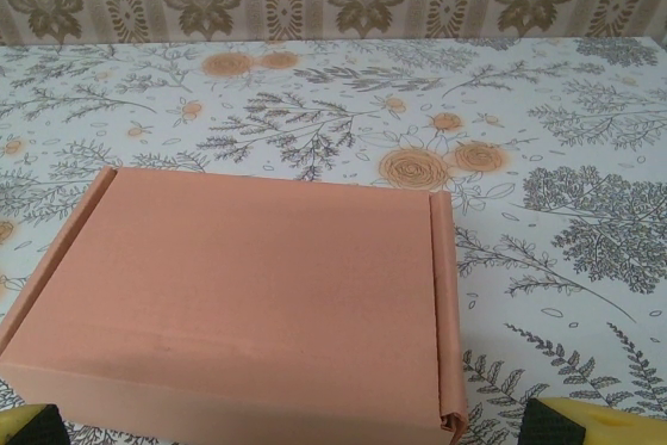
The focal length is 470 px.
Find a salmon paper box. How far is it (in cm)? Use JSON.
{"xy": [266, 319], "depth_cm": 15.6}
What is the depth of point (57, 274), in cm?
17.2
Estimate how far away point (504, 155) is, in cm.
27.7
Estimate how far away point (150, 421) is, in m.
0.16
